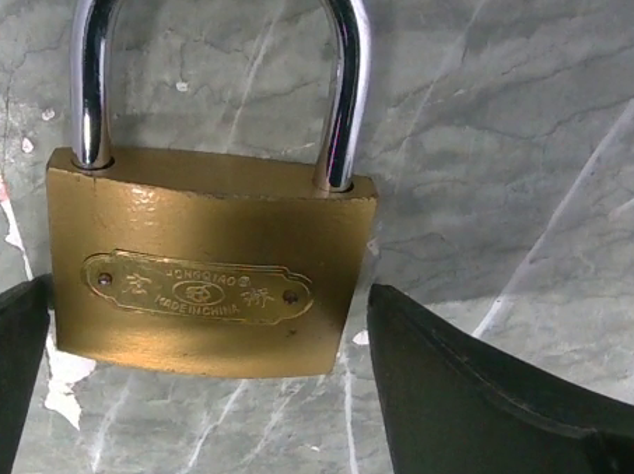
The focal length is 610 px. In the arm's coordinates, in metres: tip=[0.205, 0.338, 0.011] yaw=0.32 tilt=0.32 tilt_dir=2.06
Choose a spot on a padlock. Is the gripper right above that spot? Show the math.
Padlock: at (206, 242)
Where the gripper would land: (204, 294)
Gap right in the image ≈ 0.003 m
Gap up in the image ≈ 0.025 m
Image right, in the arm's axes = (cos(yaw), sin(yaw)) = (cos(0.32), sin(0.32)) = (0.949, 0.315)
Image up, in the arm's axes = (-sin(yaw), cos(yaw)) = (-0.315, 0.949)
Move = gap right * image right + gap up * image up = 0.003 * (0.949, 0.315) + 0.025 * (-0.315, 0.949) = (-0.005, 0.025) m
Target = tip + move = (0.205, 0.338) + (-0.005, 0.025) = (0.200, 0.363) m
Length of the move = sqrt((-0.005)^2 + 0.025^2) = 0.025 m
Lined up (within 0.02 m)? 0.025 >= 0.02, so no
